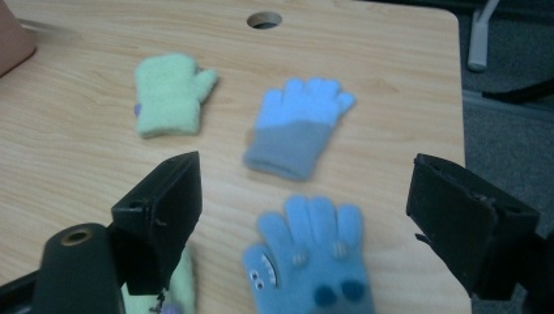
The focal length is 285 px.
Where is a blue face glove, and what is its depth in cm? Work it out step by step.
Pixel: (310, 262)
Endpoints: (244, 255), (361, 255)
Size in pixels = 361 - 244 = 117 px
Physical size: about 7.9 cm
Distance from the camera = focal length * physical size / size in pixels = 285 * 7.9 / 117 = 19.2 cm
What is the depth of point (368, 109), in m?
0.281
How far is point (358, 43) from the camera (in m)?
0.350
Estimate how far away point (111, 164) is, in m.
0.258
